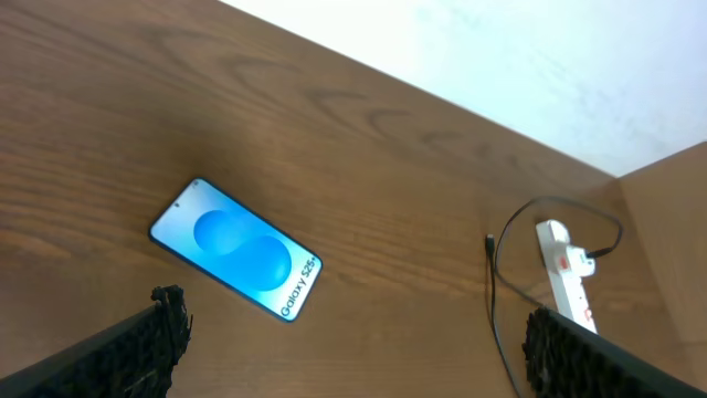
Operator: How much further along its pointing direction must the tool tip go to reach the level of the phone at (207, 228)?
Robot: The phone at (207, 228) is 21.8 centimeters ahead.
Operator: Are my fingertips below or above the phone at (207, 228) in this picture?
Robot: In the picture, the fingertips are below the phone at (207, 228).
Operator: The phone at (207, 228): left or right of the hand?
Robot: Left, judging by the image.
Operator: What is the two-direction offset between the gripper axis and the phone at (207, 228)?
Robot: You'd move 14.0 centimeters left and 10.0 centimeters down.
